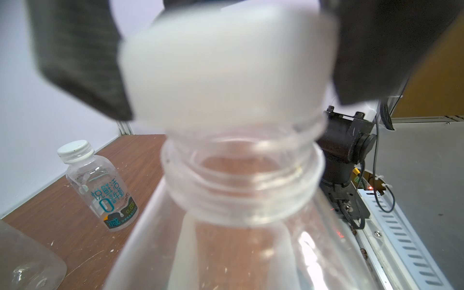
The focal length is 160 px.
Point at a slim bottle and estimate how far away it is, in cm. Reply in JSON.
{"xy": [92, 175], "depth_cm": 25.4}
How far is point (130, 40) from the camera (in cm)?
6.2
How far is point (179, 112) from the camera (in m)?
0.084
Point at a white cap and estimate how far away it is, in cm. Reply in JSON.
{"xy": [78, 150], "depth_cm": 23.5}
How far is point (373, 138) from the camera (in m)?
0.256
